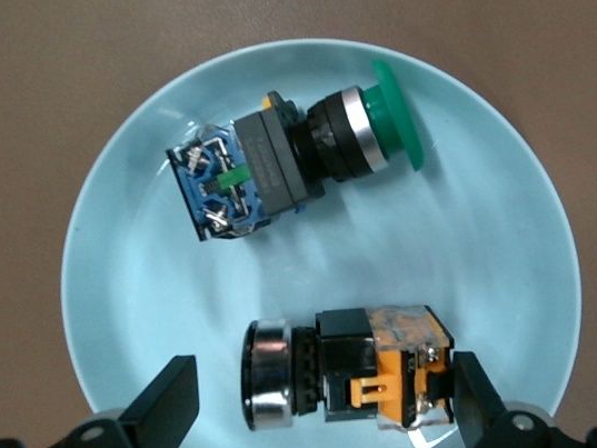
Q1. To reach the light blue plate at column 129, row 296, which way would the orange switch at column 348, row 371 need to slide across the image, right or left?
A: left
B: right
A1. A

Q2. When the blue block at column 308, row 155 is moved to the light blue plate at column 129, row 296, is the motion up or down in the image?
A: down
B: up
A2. A

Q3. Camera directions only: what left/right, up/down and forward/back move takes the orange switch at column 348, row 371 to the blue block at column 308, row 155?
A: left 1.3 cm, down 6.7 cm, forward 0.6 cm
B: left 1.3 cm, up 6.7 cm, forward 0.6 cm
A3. B

